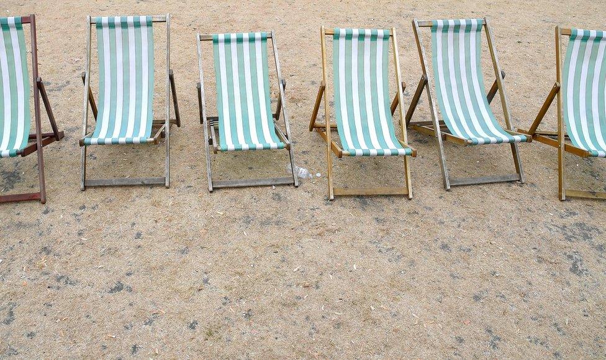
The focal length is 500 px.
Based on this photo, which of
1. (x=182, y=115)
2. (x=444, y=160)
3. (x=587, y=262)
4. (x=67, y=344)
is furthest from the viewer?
(x=182, y=115)

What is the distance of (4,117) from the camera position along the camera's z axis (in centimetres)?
376

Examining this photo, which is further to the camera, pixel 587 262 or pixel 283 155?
pixel 283 155

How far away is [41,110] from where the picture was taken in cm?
468

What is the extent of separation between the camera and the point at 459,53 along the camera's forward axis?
4242 millimetres

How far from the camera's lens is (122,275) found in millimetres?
3014

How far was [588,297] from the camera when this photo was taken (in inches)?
119

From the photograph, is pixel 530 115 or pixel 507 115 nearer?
pixel 507 115

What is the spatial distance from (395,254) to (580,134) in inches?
78.9

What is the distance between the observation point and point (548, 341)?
2.75m

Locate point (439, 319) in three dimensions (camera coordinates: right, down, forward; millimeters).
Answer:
(773, 786, 2836)

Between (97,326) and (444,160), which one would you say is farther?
(444,160)

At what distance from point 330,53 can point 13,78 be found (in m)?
3.36

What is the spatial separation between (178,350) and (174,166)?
5.77ft

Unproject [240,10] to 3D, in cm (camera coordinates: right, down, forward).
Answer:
(-85, -232, 687)

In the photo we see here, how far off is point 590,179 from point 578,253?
1066 mm

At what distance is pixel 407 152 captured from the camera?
11.8 feet

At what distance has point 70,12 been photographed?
22.1 feet

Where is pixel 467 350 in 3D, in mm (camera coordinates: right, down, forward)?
(877, 905, 2672)

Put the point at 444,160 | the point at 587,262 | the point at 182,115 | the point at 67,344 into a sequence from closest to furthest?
the point at 67,344 → the point at 587,262 → the point at 444,160 → the point at 182,115

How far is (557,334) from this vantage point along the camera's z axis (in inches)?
110

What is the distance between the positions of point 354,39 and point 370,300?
2122mm

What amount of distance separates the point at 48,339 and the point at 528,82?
17.1ft
